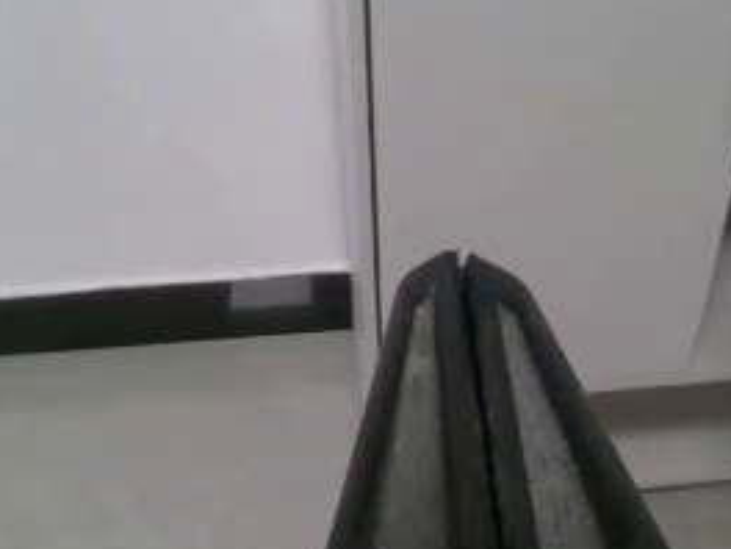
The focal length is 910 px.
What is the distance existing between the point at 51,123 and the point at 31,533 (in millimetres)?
311

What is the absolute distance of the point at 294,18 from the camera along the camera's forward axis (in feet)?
2.217

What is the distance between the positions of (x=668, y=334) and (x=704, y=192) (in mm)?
107

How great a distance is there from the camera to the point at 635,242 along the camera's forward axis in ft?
1.775

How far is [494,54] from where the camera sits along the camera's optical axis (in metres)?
0.460

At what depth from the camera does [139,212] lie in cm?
74.9

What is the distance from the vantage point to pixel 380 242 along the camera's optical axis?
1.698 ft

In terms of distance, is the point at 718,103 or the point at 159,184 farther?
the point at 159,184

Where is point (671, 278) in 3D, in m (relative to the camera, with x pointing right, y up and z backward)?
(0.191, -0.003, -0.561)

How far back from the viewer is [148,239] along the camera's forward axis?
0.764 m

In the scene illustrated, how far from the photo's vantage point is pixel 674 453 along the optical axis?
2.284ft

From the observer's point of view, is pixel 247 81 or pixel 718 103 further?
pixel 247 81

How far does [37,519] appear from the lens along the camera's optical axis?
2.223ft

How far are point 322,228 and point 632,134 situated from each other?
0.334m

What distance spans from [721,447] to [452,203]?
0.351 meters

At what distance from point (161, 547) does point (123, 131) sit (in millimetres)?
318

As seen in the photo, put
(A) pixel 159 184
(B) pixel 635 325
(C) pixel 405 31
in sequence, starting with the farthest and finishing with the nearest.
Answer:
(A) pixel 159 184
(B) pixel 635 325
(C) pixel 405 31

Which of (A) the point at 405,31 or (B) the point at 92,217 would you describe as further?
(B) the point at 92,217

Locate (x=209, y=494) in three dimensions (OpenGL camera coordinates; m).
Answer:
(-0.121, -0.170, -0.691)

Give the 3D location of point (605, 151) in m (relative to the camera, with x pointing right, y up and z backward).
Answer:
(0.132, 0.068, -0.501)

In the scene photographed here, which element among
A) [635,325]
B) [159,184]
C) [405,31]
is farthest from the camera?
[159,184]

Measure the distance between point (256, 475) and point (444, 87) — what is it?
14.49 inches

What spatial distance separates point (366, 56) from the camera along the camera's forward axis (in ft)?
1.486
